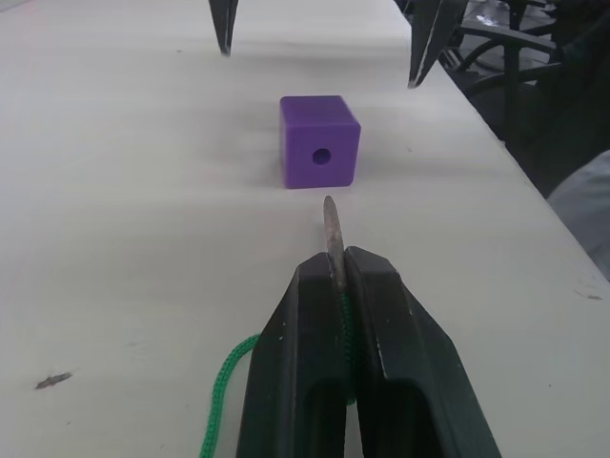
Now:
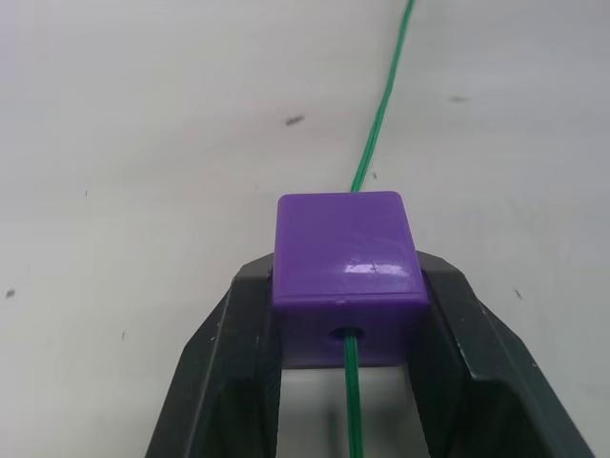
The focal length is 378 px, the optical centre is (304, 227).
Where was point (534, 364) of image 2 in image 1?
on the gripper
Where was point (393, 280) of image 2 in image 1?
moved
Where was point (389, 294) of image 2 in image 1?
moved
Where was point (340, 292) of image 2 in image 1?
moved
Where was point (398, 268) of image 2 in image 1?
moved
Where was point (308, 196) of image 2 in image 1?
moved
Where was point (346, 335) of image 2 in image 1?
on the gripper
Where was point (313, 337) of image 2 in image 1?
on the gripper
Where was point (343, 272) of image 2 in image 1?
moved
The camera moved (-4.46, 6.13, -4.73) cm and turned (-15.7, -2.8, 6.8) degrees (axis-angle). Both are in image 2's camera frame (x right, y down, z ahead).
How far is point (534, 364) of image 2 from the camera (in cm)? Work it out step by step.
In image 1: it moves with the camera, so can't triangulate
Depth ≈ 6.1 cm
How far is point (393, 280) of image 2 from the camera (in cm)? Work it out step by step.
In image 1: it moved, so can't triangulate
Depth ≈ 7.3 cm
